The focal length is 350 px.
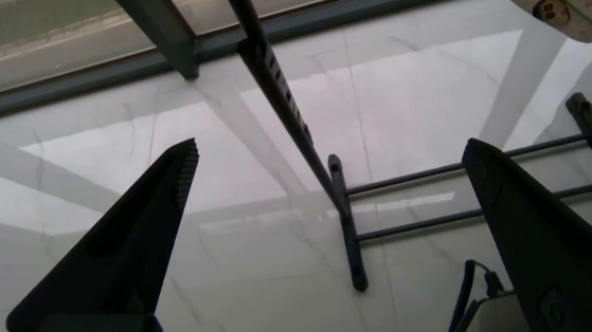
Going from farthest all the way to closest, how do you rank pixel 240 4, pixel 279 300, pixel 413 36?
pixel 413 36, pixel 279 300, pixel 240 4

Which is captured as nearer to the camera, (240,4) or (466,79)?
(240,4)

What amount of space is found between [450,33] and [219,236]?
103.3 cm

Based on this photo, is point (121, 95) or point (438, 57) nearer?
point (438, 57)

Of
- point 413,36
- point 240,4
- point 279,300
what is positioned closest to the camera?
point 240,4

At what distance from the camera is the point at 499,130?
1003 mm

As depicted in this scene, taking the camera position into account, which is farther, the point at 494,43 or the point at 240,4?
the point at 494,43

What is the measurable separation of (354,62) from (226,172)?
23.30 inches

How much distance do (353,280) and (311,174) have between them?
0.339 metres

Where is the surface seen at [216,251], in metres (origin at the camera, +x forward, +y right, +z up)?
(1.067, -0.247, -0.264)

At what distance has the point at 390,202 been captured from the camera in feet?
3.279

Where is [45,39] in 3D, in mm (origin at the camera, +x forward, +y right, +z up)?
(1304, -961, 485)

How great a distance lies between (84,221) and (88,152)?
0.934 feet

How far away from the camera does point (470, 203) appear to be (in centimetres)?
93.8

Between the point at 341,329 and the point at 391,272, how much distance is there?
19.7 centimetres

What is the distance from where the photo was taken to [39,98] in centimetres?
147.5

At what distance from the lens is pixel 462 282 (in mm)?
876

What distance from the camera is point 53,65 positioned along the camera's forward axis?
142.3 cm

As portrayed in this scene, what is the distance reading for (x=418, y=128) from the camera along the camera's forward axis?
1.066 meters

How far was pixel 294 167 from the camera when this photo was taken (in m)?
1.115

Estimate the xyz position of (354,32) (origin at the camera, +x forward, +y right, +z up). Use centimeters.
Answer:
(127.2, 21.3, 49.7)

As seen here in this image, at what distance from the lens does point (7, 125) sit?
1513 mm

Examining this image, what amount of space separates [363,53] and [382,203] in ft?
1.831
